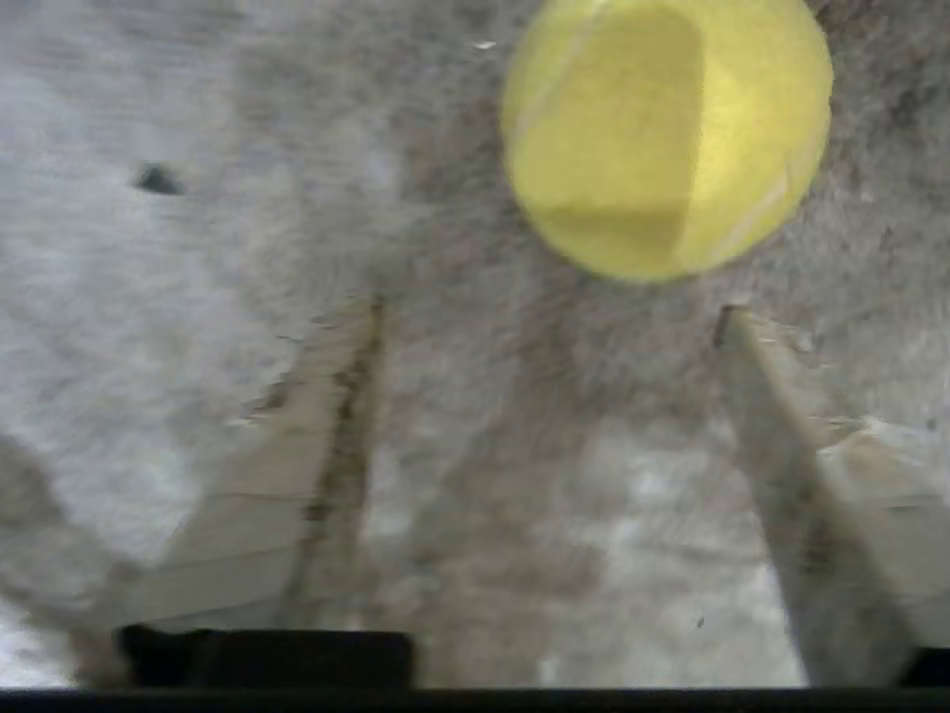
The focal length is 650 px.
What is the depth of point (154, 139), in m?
0.225
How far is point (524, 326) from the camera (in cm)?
22.5
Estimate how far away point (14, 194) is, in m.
0.258
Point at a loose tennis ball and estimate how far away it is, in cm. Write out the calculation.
Position in the image: (666, 135)
Endpoints: (503, 141), (827, 141)
Apparent size = 827 - 503 = 324 px
Actual size ≈ 6.4 cm
Distance from the camera = focal length × actual size / apparent size = 650 × 6.4 / 324 = 12.8 cm
